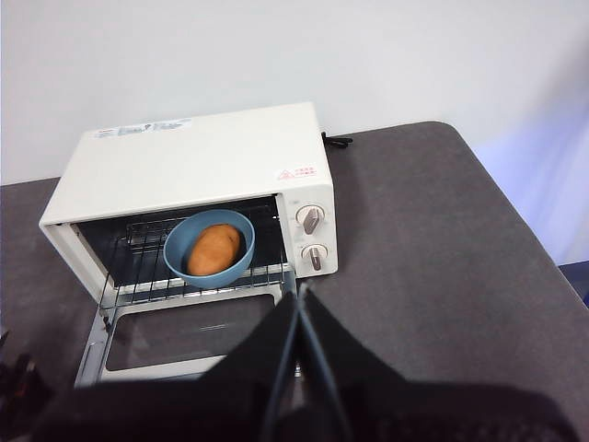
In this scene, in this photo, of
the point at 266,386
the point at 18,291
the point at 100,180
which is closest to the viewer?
the point at 266,386

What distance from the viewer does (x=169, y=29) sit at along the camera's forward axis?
2.426 ft

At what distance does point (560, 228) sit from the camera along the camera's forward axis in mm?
1299

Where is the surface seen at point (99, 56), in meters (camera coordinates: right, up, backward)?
(-0.365, 0.295, -0.755)

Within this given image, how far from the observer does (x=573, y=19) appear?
82.3 centimetres

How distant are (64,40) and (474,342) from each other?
0.821 meters

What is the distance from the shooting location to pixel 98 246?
55.8 centimetres

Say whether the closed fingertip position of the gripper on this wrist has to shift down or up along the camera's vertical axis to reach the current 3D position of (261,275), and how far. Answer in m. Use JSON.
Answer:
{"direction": "down", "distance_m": 0.059}

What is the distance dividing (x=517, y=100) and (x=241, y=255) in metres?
0.751

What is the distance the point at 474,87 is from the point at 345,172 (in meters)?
0.350

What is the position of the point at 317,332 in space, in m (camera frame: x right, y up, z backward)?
(0.004, -0.027, -0.099)

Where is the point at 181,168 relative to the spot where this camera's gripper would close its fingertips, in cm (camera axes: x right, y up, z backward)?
(-16.0, 9.5, -42.1)

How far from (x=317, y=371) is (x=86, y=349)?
0.608 m

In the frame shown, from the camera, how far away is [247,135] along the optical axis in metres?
0.600

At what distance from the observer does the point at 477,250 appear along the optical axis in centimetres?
67.5

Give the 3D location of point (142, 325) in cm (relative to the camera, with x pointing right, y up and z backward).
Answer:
(-23.6, -15.7, -61.8)

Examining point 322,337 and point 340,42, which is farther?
point 340,42

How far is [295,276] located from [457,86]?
22.75 inches

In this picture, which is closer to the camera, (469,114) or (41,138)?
(41,138)

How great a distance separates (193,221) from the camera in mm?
579

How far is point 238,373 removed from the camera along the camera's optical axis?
81 mm

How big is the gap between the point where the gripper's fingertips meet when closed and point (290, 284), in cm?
49.3

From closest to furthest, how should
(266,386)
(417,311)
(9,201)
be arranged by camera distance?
(266,386), (417,311), (9,201)

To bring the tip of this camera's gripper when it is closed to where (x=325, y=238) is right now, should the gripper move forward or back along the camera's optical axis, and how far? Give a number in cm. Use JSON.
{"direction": "forward", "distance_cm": 44.0}

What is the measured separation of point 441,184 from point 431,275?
226mm

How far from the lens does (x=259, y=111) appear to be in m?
0.646

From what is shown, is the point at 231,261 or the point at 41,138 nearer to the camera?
the point at 231,261
